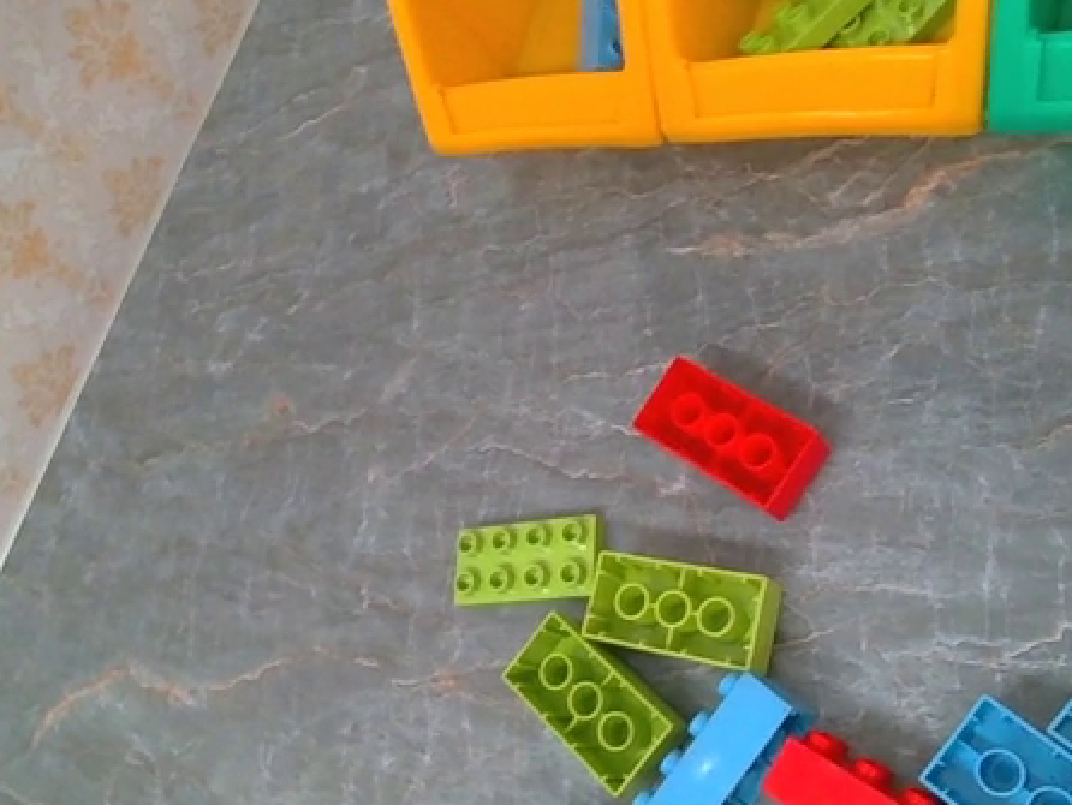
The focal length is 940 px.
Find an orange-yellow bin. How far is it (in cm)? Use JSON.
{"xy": [486, 8], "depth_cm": 43.2}
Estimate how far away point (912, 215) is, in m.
0.344
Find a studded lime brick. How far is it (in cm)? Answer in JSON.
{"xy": [515, 561], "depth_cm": 37.4}
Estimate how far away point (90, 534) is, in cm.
52.1
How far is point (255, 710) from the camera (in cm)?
43.0
